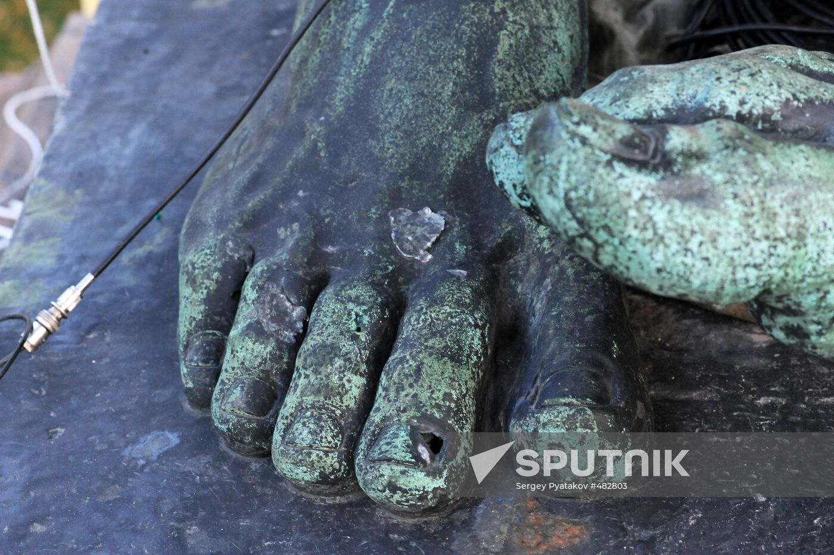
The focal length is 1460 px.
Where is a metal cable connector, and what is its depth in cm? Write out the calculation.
Position in the image: (56, 313)
Opposite edges: (24, 348), (92, 274)
Apparent span = sqrt((92 - 24)^2 + (348 - 274)^2) = 100 px
True span ≈ 5.2 cm
Distance = focal length * true span / apparent span = 1460 * 5.2 / 100 = 75.9 cm
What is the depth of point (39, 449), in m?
0.740
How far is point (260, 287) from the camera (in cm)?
70.8
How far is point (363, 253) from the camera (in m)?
0.725
